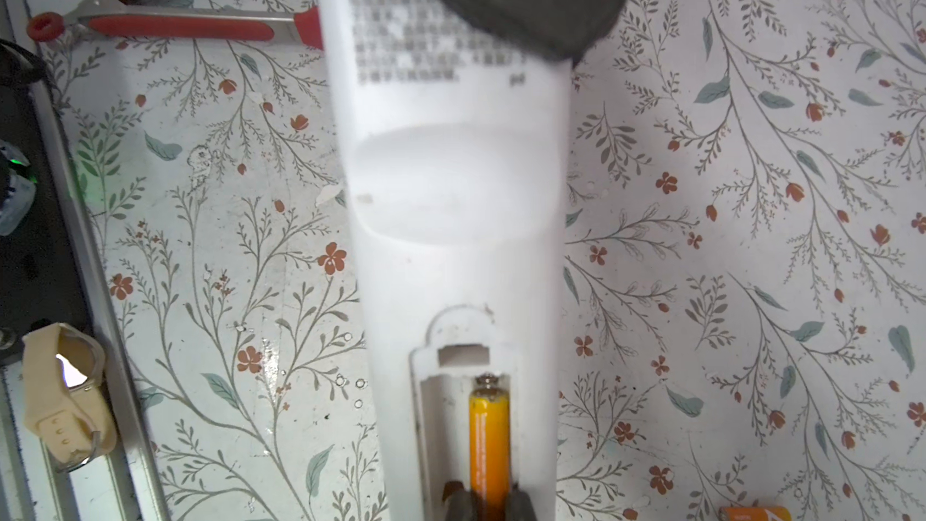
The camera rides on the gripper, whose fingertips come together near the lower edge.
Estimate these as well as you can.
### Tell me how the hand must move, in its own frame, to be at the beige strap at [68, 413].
Left by 21.6 cm, down by 4.7 cm and forward by 8.6 cm

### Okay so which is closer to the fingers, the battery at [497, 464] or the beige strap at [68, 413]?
The battery

